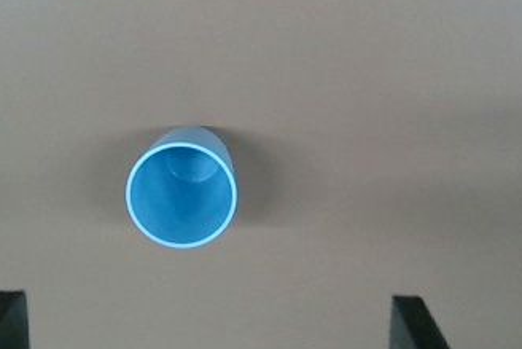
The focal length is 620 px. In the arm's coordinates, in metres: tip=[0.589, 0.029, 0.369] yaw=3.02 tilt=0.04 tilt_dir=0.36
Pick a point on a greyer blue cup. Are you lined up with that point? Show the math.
Greyer blue cup: pixel (182, 187)
Where the gripper would land: (255, 96)
Gap right in the image ≈ -0.063 m
Gap up in the image ≈ -0.077 m
Image right, in the arm's axes = (cos(yaw), sin(yaw)) = (cos(3.02), sin(3.02)) = (-0.993, 0.121)
Image up, in the arm's axes = (-sin(yaw), cos(yaw)) = (-0.121, -0.993)
Move = gap right × image right + gap up × image up = -0.063 × (-0.993, 0.121) + (-0.077) × (-0.121, -0.993) = (0.072, 0.069) m
Target = tip + move = (0.589, 0.029) + (0.072, 0.069) = (0.661, 0.098) m
Distance to move = √(0.072² + 0.069²) = 0.100 m
Lined up (within 0.02 m)? 0.100 ≥ 0.02, so no
